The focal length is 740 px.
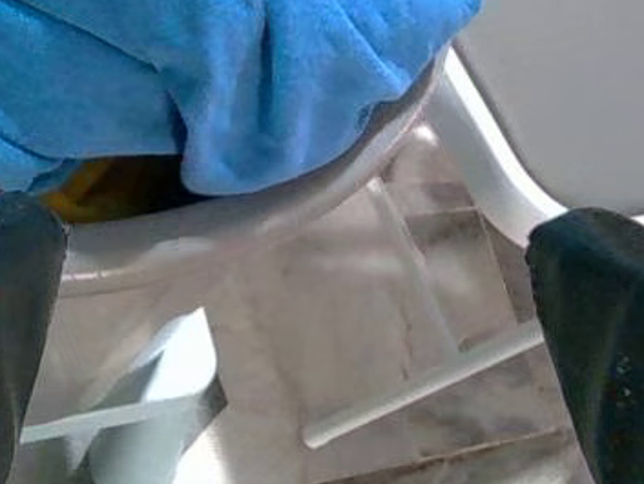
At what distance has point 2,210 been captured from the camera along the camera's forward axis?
0.297 ft

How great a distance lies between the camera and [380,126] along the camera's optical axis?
0.223m

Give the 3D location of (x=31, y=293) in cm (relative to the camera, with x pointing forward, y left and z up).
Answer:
(8.8, 3.6, -0.6)

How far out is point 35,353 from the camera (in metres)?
0.093

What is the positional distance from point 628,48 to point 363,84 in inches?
21.52

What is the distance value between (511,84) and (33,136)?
452 millimetres

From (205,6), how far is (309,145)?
0.167 ft

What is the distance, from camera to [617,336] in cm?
8.4

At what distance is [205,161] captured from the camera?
17.0cm

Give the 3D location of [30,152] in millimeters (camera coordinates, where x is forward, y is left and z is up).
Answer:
(154, 63, 19)

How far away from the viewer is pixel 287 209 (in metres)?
0.197

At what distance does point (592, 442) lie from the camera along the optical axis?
0.304 feet

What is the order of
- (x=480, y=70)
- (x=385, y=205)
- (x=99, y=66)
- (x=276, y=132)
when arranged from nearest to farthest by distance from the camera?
(x=99, y=66), (x=276, y=132), (x=480, y=70), (x=385, y=205)

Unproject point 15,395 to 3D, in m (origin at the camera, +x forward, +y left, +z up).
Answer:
(0.085, 0.036, -0.018)

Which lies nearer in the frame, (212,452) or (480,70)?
(480,70)

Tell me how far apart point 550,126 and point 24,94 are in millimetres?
459

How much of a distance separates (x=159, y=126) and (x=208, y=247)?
0.113 ft

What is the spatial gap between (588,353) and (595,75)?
0.563 metres

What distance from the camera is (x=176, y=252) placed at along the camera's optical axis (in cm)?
17.8

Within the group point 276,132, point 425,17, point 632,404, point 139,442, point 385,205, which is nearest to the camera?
point 632,404

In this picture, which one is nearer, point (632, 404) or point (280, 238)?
point (632, 404)

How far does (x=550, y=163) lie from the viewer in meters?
0.520

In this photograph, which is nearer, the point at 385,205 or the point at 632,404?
the point at 632,404
